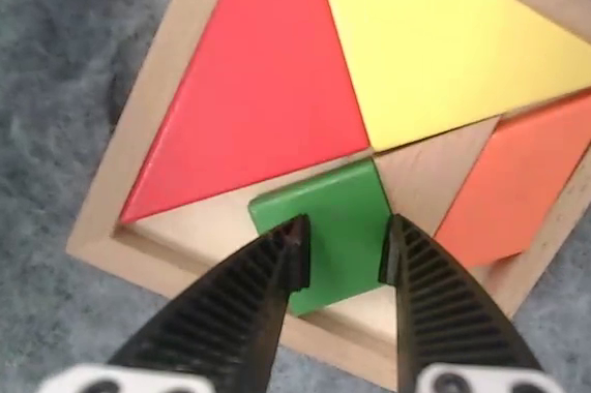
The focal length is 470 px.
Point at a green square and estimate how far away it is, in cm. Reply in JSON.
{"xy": [344, 201], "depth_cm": 12.5}
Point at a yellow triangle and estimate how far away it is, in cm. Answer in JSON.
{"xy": [447, 52], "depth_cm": 11.9}
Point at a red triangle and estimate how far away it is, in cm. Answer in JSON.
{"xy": [263, 109], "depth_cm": 12.0}
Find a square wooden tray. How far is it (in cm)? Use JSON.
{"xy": [127, 252], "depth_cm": 12.9}
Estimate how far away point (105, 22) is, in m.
0.121
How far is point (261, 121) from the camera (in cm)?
12.1
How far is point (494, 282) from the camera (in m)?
0.138
